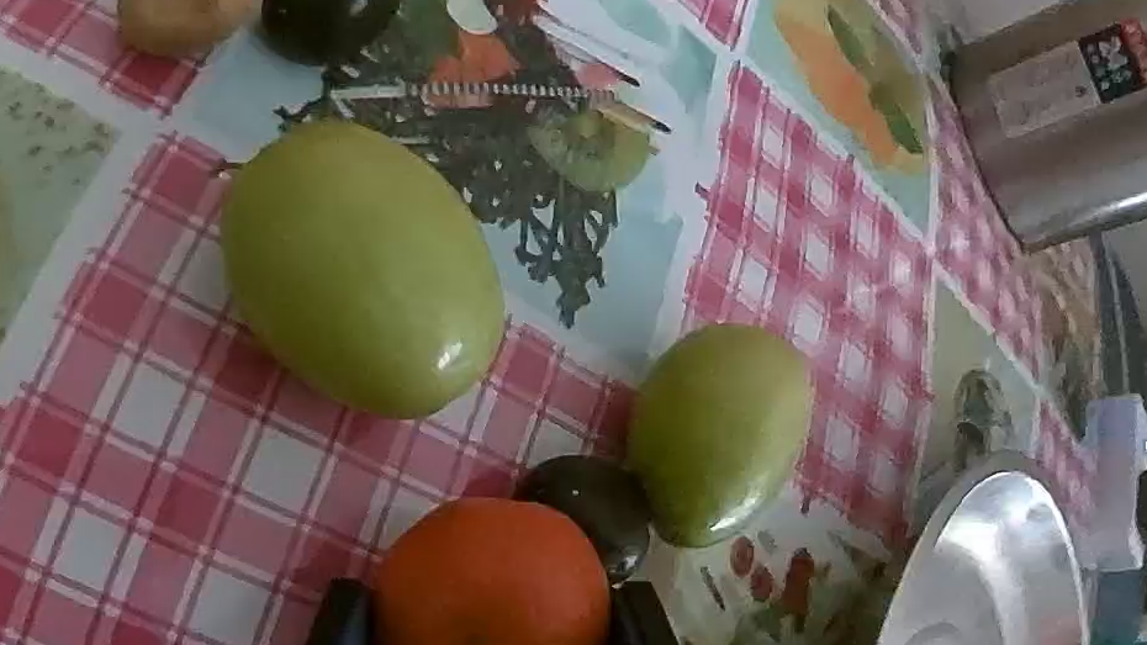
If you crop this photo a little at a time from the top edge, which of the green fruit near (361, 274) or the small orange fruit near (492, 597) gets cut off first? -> the green fruit
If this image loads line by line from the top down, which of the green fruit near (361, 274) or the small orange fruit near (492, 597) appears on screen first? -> the green fruit
